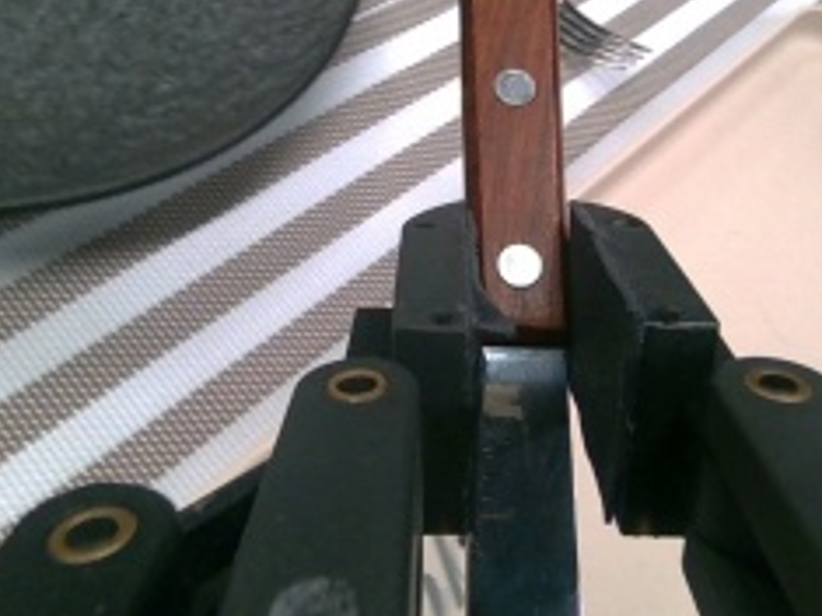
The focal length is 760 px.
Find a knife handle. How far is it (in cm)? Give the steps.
Position in the image: (519, 260)
Edge pixels: (462, 92), (556, 89)
Span in the image = √((556 − 462)² + (92 − 89)²) = 94 px
Actual span ≈ 1.2 cm
Distance = focal length × actual span ÷ span in the image = 760 × 1.2 ÷ 94 = 9.7 cm
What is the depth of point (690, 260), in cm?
24.5
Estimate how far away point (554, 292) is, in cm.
9.7
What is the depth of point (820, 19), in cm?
32.1
